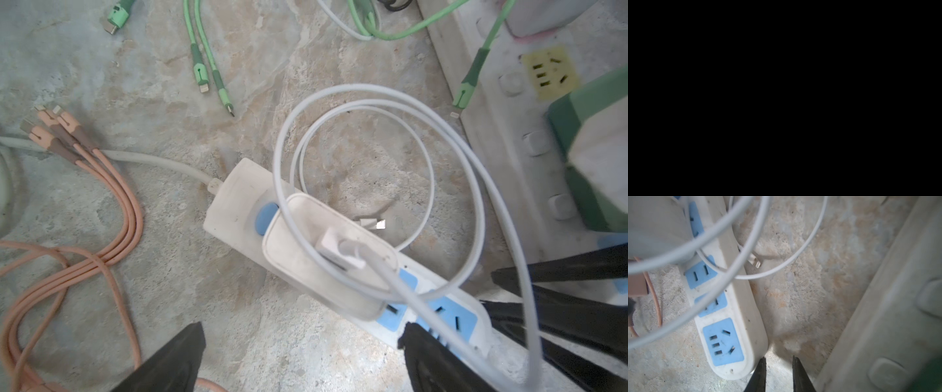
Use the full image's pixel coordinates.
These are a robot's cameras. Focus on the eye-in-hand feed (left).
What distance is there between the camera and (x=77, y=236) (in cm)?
16.1

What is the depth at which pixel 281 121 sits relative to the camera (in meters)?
0.177

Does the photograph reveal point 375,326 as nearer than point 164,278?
Yes

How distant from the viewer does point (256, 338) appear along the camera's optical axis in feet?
0.516

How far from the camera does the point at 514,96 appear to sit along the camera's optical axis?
0.154 metres

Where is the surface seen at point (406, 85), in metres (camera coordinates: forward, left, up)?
(0.184, -0.086, 0.096)

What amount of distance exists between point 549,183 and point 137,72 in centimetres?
31.4

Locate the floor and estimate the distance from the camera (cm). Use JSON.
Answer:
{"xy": [238, 85], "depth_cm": 17.9}

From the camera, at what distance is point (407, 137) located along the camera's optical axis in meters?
0.179

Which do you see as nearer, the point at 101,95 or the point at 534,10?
the point at 534,10

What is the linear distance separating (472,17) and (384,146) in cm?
10.3

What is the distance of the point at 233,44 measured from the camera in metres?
0.183

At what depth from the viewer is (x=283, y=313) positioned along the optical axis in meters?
0.160

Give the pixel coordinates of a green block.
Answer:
[595,152]

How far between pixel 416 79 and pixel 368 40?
0.051 metres

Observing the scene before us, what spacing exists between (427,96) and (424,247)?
0.117m

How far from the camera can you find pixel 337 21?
0.189m

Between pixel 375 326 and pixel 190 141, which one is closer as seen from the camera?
pixel 375 326

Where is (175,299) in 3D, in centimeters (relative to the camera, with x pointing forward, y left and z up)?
(15.8, 9.1, -6.2)
